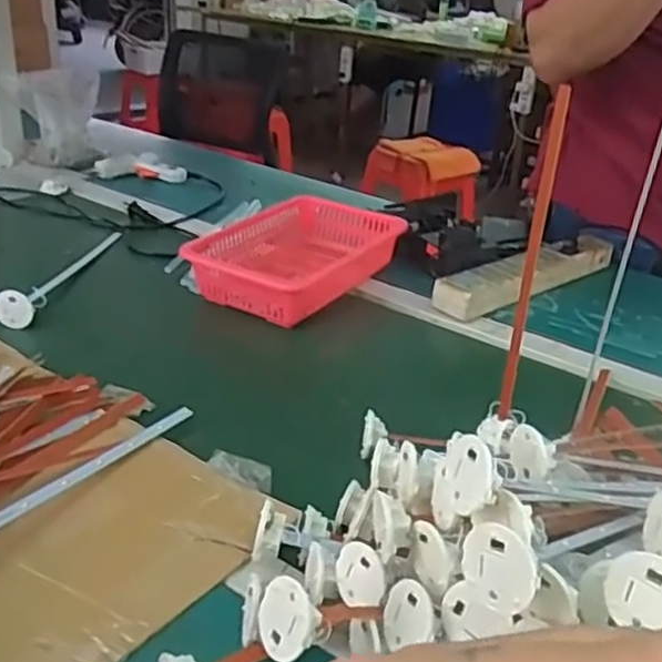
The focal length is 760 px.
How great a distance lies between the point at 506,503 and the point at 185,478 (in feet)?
0.878

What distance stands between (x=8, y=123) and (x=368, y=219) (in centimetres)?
77.3

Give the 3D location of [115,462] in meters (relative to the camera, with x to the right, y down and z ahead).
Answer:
(-0.159, 0.098, 0.567)

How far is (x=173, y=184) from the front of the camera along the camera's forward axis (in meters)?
1.311

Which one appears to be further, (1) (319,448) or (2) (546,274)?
(2) (546,274)

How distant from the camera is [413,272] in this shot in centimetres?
95.0

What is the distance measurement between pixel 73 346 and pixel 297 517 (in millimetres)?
409

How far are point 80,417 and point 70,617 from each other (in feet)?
0.636

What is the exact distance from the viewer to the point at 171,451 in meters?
0.590

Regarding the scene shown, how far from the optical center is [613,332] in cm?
87.1

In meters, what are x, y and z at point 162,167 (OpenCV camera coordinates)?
(-0.287, -0.277, 1.296)

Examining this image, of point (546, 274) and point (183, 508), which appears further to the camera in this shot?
point (546, 274)

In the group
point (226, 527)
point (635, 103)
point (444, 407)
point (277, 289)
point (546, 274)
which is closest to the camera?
point (226, 527)

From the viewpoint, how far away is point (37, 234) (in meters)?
1.205

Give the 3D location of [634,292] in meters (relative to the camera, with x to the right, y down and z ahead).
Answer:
(0.419, -0.054, 1.045)

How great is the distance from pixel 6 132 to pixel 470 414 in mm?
1061

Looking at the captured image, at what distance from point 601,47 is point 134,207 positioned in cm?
68.8

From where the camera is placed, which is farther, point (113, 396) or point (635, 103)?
point (635, 103)

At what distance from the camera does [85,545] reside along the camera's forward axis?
0.506 meters

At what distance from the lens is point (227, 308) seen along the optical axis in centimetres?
88.5

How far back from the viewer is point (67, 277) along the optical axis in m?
0.907

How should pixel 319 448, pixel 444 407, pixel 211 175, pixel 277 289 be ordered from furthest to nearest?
pixel 211 175 > pixel 277 289 > pixel 444 407 > pixel 319 448

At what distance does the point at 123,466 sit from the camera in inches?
22.32
